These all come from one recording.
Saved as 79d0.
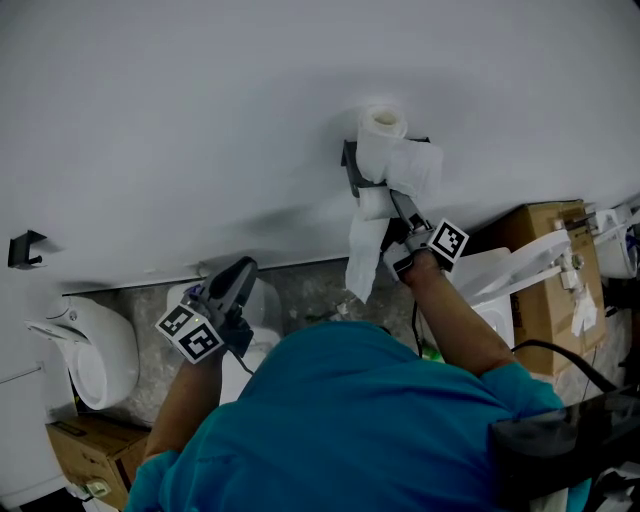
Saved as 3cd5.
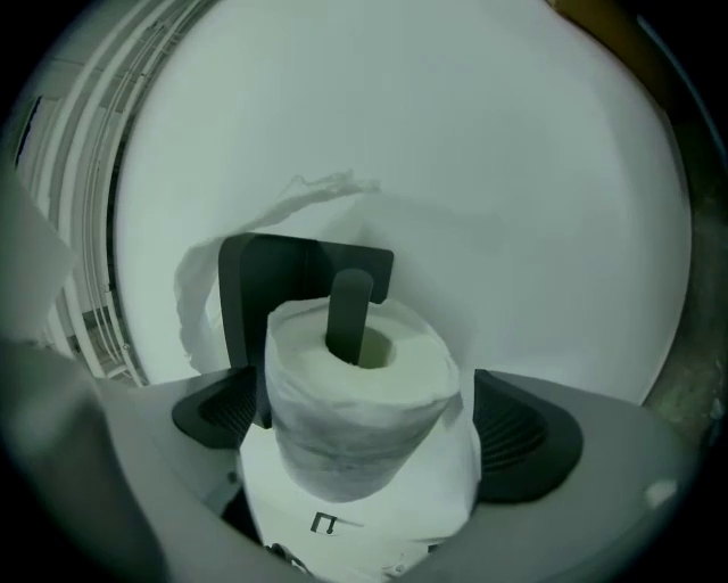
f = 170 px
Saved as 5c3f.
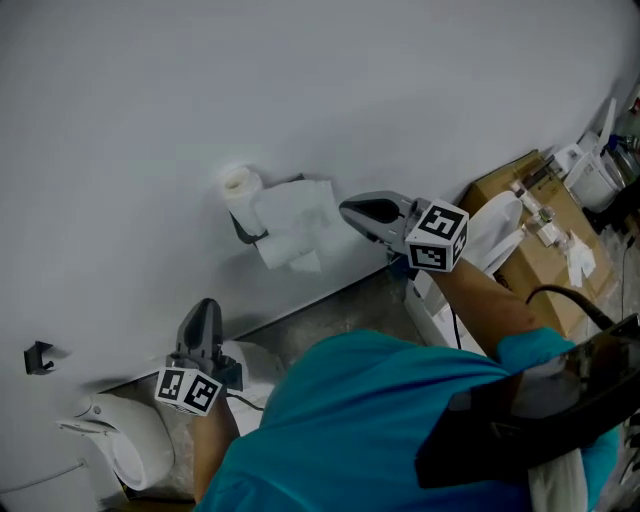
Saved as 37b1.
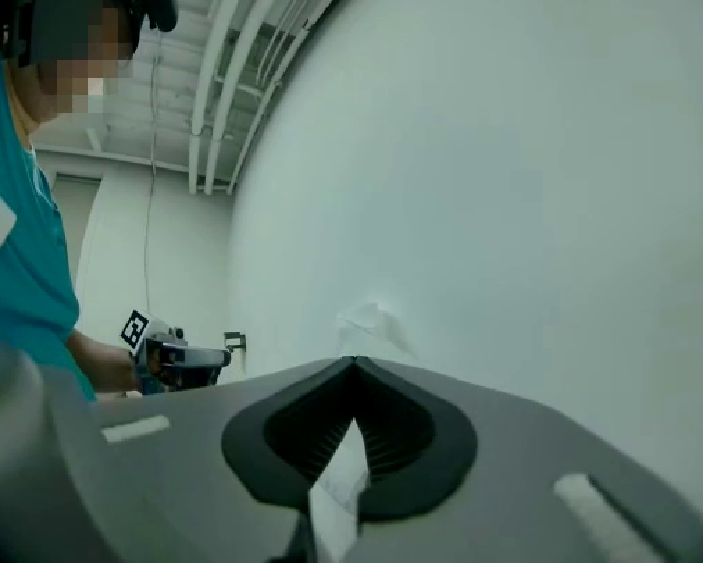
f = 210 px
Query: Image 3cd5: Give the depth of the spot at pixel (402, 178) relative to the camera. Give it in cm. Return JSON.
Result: {"answer_cm": 14.8}
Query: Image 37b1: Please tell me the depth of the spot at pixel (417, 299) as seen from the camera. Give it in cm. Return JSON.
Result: {"answer_cm": 24.9}
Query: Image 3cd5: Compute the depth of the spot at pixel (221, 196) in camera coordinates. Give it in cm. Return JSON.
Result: {"answer_cm": 17.3}
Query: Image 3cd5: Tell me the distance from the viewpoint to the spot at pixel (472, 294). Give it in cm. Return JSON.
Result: {"answer_cm": 15.4}
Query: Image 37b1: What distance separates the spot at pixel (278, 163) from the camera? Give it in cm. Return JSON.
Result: {"answer_cm": 80.2}
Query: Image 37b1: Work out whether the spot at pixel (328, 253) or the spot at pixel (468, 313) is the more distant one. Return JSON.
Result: {"answer": "spot at pixel (328, 253)"}
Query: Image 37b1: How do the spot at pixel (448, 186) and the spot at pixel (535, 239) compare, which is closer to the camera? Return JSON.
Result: {"answer": "spot at pixel (535, 239)"}
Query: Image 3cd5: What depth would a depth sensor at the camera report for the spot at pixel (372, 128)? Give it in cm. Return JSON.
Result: {"answer_cm": 14.1}
